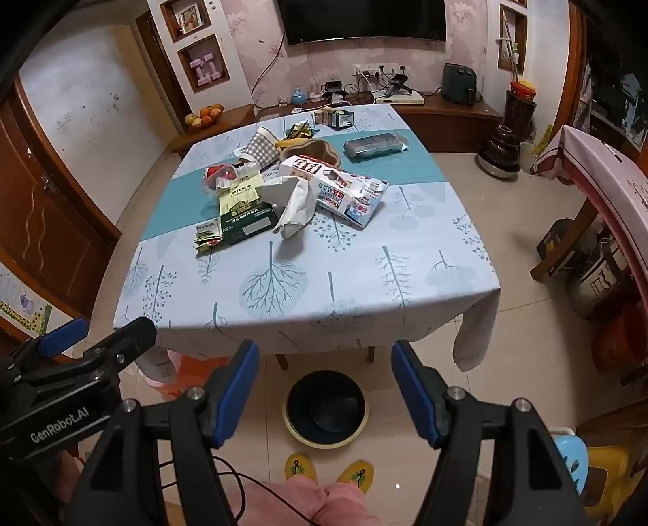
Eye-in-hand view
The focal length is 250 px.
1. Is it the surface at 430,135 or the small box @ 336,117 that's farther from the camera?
The surface at 430,135.
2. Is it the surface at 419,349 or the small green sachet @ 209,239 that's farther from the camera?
The surface at 419,349.
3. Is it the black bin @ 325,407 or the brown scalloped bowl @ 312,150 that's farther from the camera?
The black bin.
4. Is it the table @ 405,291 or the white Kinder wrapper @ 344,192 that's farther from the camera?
The white Kinder wrapper.
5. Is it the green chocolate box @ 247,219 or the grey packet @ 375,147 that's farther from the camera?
The grey packet.
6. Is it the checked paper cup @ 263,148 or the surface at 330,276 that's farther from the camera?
The checked paper cup @ 263,148.
